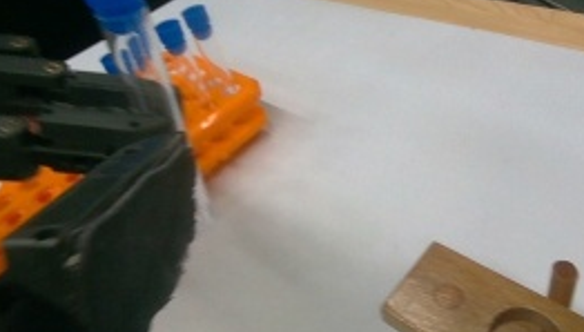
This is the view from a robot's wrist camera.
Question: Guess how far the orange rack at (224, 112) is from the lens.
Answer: Roughly 14.0in.

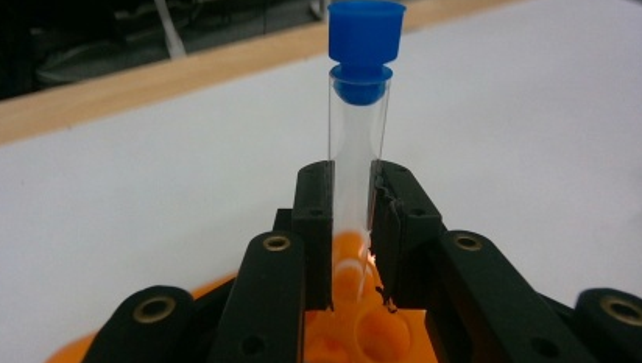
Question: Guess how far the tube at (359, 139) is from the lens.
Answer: Roughly 2.8in.

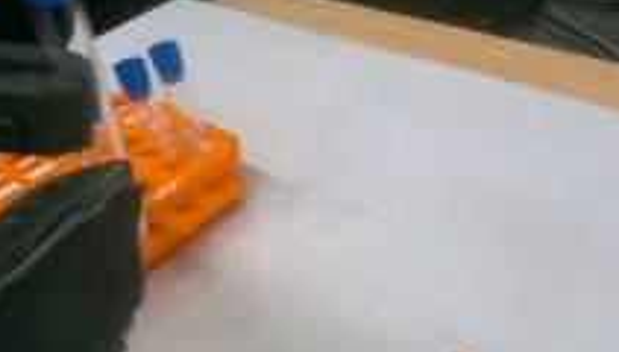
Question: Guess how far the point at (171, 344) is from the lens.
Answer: Roughly 13.2in.

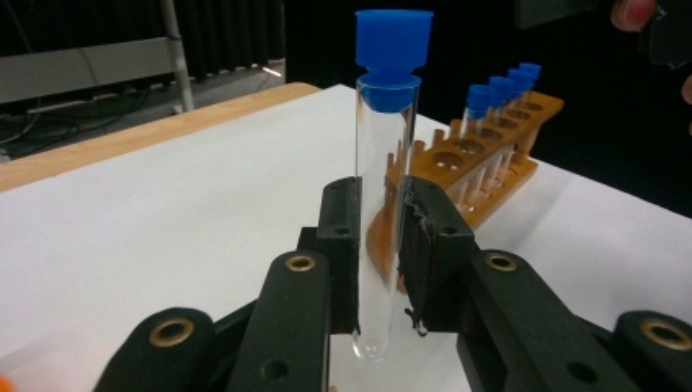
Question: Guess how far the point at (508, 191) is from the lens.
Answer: Roughly 13.6in.

